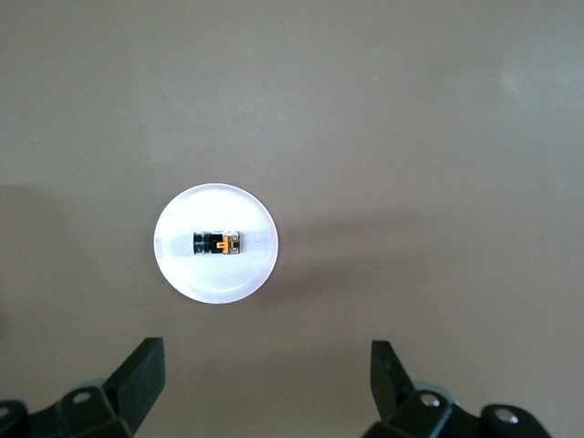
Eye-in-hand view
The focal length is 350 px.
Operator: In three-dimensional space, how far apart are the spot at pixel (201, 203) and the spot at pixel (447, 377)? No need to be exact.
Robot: 51 centimeters
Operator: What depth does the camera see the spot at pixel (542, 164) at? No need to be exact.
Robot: 57 centimeters
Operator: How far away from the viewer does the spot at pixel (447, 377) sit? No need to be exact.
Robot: 61 centimeters
